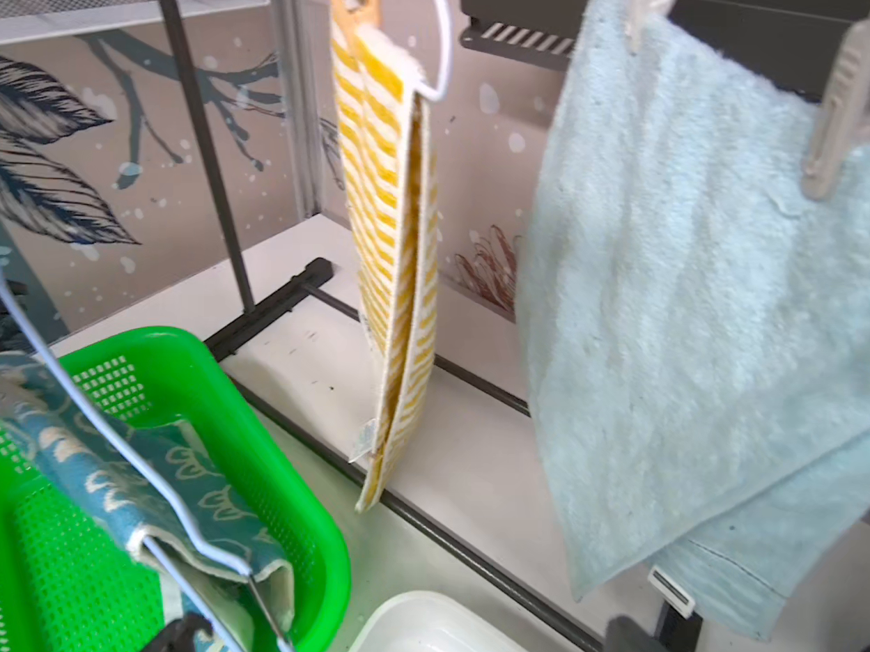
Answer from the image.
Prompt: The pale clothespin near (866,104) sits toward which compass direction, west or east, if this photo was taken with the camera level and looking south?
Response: West.

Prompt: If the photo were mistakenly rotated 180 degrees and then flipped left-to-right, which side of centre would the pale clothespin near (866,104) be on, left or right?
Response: Right.

